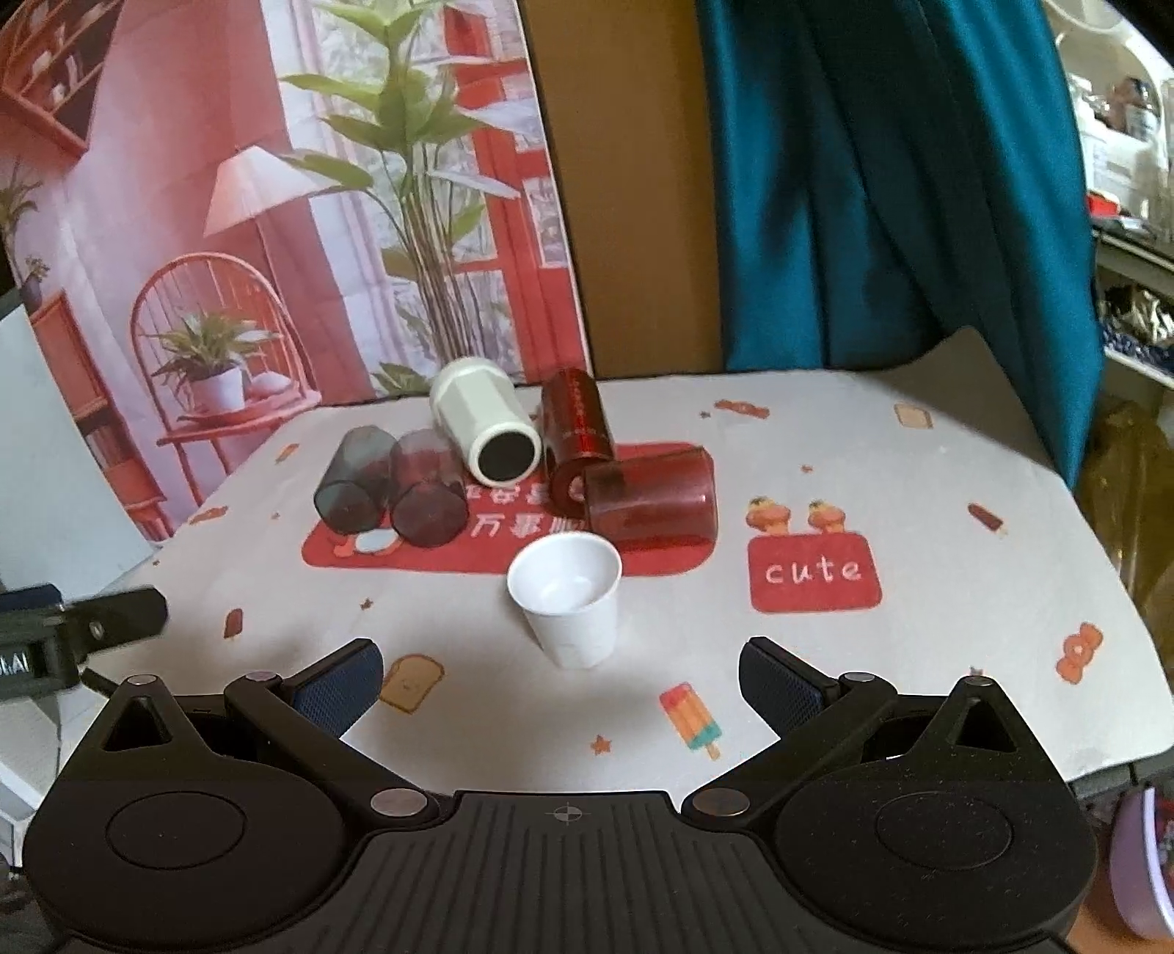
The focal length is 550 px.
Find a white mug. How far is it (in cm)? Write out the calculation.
Location: (485, 434)
Edge pixels: (452, 443), (518, 400)
Size in pixels = √((518 - 452)² + (443 - 400)²) = 79 px
Real size ≈ 7.1 cm
Depth = focal length × real size / size in pixels = 550 × 7.1 / 79 = 49.4 cm
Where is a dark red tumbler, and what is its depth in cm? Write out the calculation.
Location: (428, 500)
Edge pixels: (389, 492), (464, 484)
Size in pixels = √((464 - 389)² + (492 - 484)²) = 75 px
Real size ≈ 6.2 cm
Depth = focal length × real size / size in pixels = 550 × 6.2 / 75 = 45.5 cm
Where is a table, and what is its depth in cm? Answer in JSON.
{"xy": [918, 661], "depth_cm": 27.3}
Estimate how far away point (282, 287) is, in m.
0.78
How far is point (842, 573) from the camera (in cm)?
34.1
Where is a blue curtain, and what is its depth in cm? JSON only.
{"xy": [881, 184], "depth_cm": 36.6}
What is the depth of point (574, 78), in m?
0.54
